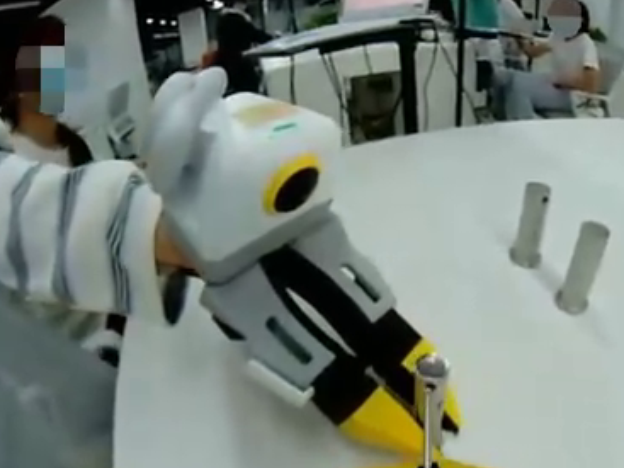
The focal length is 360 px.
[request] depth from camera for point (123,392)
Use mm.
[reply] 226 millimetres.
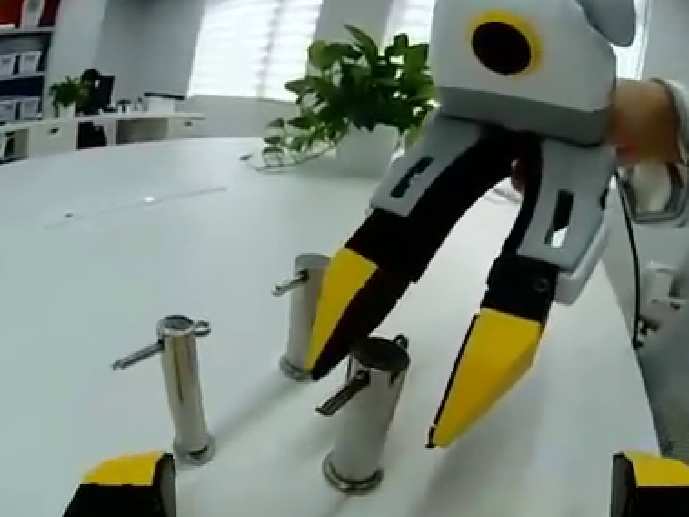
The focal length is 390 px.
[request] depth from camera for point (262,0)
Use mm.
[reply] 3064 millimetres.
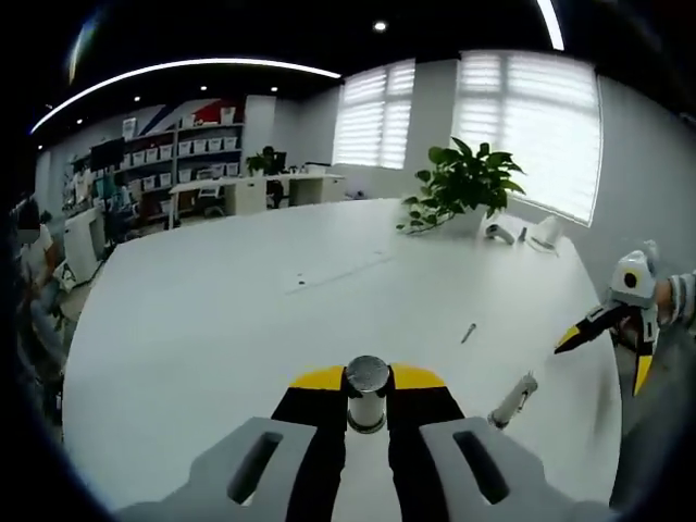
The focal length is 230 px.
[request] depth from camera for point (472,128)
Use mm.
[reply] 2010 millimetres.
